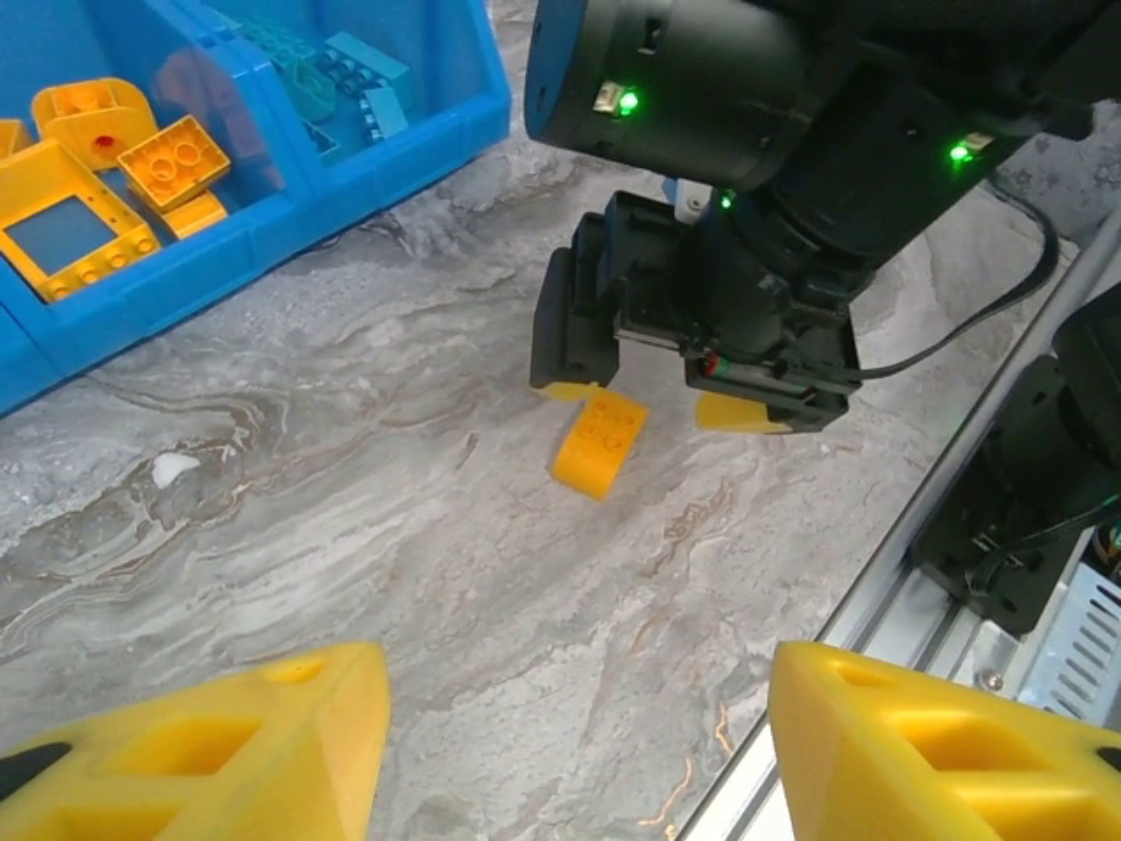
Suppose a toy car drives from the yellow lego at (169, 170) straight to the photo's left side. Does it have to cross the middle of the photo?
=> No.
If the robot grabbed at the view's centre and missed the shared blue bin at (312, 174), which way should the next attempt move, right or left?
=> Left.
